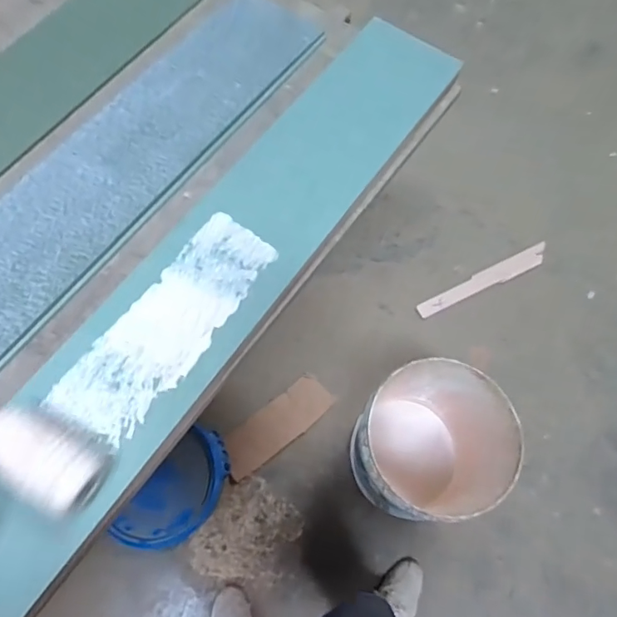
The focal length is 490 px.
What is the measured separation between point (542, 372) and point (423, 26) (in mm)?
1425

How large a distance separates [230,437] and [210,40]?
880 mm

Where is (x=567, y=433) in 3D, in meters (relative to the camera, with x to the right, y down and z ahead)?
(0.678, 0.327, 1.293)

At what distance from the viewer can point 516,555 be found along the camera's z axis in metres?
1.186

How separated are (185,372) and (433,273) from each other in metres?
1.072

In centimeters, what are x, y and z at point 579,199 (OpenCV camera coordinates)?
(85.4, -34.4, 155.4)

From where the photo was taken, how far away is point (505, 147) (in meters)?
1.674

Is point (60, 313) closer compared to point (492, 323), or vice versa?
point (60, 313)

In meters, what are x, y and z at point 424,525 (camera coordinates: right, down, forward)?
(0.293, 0.549, 1.247)

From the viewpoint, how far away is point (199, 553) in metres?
1.162

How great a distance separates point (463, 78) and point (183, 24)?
1.315 metres

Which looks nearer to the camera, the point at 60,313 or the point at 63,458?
the point at 63,458

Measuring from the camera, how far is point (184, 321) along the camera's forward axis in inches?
21.86

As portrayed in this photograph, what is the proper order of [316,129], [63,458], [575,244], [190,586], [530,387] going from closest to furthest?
[63,458] → [316,129] → [190,586] → [530,387] → [575,244]

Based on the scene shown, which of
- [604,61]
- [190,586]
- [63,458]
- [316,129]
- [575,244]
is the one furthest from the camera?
[604,61]

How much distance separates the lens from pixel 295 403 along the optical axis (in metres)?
1.277

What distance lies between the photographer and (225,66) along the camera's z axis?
0.723 metres

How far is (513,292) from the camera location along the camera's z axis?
1.408 metres

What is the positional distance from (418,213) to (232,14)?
0.901 m

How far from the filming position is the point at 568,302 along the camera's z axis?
4.626ft

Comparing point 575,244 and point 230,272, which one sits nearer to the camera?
point 230,272

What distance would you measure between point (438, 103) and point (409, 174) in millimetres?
836

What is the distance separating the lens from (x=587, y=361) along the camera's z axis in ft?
4.466
